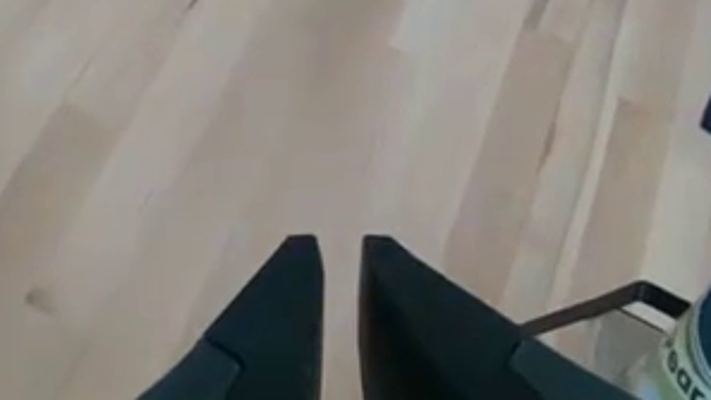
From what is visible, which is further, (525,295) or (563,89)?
(563,89)

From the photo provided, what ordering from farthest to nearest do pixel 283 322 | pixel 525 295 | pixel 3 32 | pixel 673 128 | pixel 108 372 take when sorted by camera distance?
1. pixel 673 128
2. pixel 525 295
3. pixel 3 32
4. pixel 108 372
5. pixel 283 322

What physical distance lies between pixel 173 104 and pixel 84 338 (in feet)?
0.56

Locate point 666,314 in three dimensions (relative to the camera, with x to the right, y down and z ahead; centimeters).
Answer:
(15.3, 5.7, 41.5)

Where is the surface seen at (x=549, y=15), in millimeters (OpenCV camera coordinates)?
(159, -154, 663)

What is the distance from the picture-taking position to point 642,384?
342 millimetres

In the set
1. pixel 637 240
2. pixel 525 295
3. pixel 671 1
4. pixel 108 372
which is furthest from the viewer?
pixel 671 1

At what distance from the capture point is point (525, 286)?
0.57 metres

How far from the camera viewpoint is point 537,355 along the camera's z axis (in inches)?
3.00

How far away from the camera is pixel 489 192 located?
0.59 meters

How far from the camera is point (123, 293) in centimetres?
47.7

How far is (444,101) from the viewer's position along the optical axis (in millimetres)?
601

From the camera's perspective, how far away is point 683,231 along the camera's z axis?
62.9cm

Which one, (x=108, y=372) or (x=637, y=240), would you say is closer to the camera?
(x=108, y=372)

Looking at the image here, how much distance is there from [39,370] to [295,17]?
1.019ft

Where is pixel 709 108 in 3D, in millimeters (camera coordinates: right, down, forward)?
(113, -30, 264)

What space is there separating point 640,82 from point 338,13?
25.9 centimetres

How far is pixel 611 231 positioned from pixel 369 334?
0.54m

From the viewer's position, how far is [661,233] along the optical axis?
2.039ft

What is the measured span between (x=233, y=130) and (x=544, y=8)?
29.5cm

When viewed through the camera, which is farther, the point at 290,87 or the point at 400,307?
the point at 290,87

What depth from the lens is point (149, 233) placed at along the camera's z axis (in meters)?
0.49

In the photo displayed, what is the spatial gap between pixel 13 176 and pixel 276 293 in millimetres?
444
